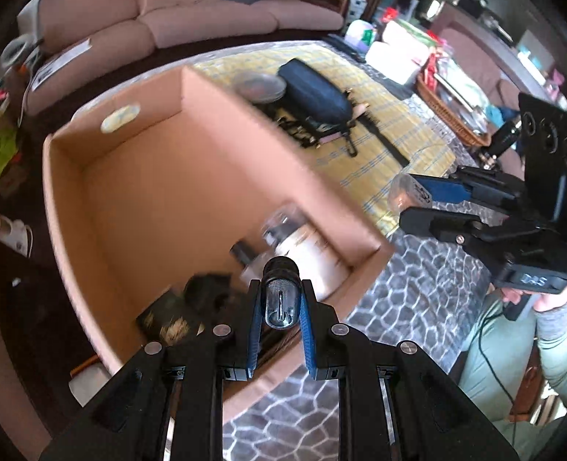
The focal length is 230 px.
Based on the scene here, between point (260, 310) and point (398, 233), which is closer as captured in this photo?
point (260, 310)

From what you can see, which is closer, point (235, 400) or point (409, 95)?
point (235, 400)

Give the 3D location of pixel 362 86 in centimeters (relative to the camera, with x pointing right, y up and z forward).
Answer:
(21.6, 39.2, 49.9)

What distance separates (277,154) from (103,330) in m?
0.241

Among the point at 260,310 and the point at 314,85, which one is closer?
the point at 260,310

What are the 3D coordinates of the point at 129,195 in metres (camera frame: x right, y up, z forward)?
(-0.203, 0.047, 0.247)

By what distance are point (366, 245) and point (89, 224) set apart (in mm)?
332

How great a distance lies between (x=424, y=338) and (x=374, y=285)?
0.432ft

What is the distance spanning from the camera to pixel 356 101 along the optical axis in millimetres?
456

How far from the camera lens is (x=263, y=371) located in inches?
5.25

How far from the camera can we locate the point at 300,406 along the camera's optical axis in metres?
0.205

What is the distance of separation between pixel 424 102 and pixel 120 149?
0.836 metres

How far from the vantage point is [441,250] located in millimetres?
342

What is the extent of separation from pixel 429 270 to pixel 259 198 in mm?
299

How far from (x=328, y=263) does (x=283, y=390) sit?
155mm

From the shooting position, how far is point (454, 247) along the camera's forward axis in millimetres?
354

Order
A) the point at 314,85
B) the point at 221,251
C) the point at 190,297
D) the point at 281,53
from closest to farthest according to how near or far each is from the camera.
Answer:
the point at 190,297, the point at 221,251, the point at 314,85, the point at 281,53

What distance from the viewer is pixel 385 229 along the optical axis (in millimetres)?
325

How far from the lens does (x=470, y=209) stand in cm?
42.1

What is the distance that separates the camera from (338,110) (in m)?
0.312

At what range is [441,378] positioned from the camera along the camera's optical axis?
4.6 cm

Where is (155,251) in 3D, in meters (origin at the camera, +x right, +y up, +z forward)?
(-0.150, -0.025, 0.233)

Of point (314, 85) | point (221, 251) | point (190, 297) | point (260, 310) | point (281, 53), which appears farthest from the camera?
point (281, 53)
